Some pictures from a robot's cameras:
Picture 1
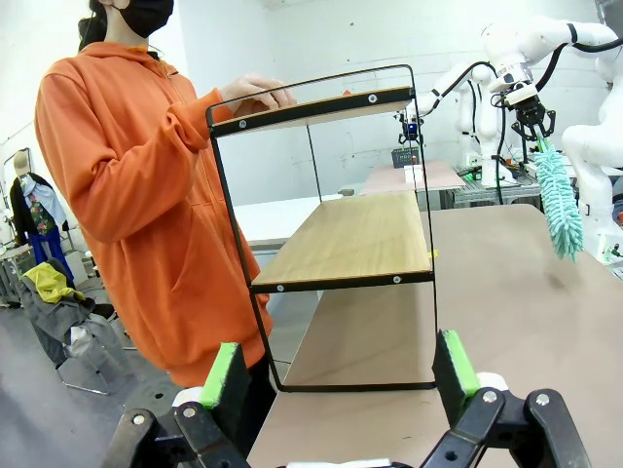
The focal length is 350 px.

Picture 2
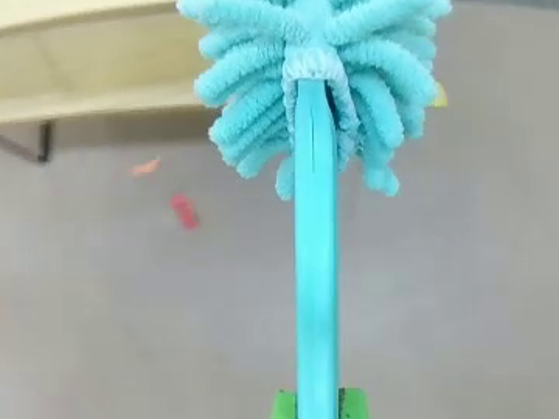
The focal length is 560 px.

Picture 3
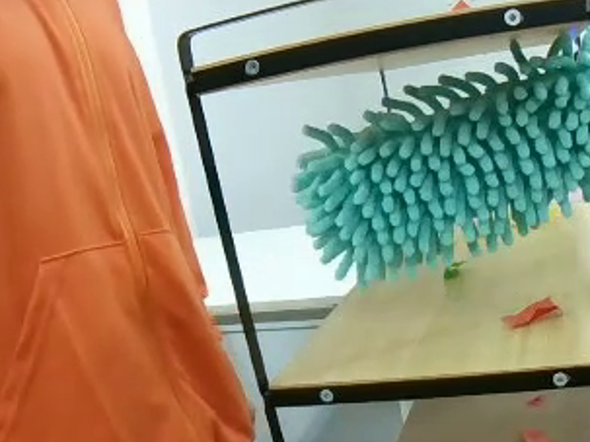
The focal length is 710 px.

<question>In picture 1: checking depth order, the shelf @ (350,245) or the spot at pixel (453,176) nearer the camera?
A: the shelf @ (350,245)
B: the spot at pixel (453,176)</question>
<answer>A</answer>
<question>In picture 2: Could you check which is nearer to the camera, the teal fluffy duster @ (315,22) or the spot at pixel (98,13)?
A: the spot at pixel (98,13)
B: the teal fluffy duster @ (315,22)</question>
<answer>B</answer>
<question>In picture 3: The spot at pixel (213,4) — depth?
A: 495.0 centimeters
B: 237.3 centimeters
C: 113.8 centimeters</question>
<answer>B</answer>
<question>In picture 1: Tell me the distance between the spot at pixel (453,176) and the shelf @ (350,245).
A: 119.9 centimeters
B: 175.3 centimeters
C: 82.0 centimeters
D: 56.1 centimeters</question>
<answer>B</answer>
